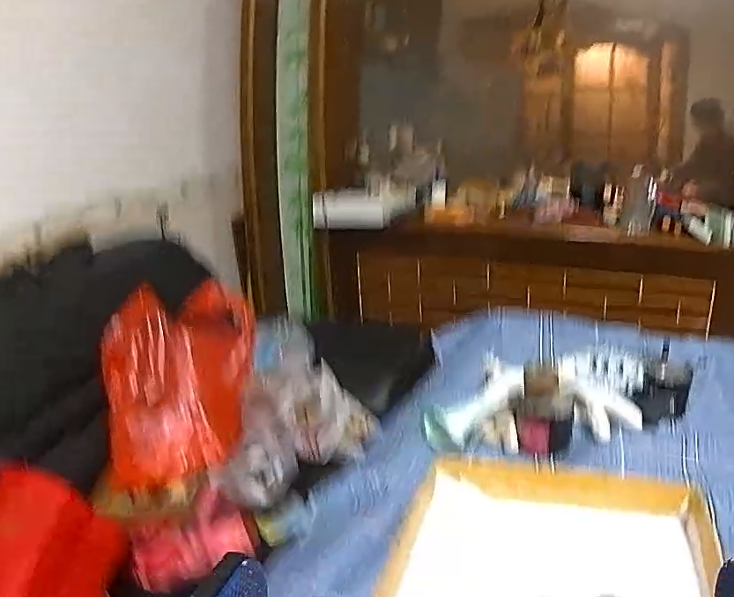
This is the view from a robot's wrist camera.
> Between the yellow-rimmed tray located at (537, 481) and the spot at pixel (230, 410), what's the distance? Reply in plain English.
Approximately 59.8 centimetres.
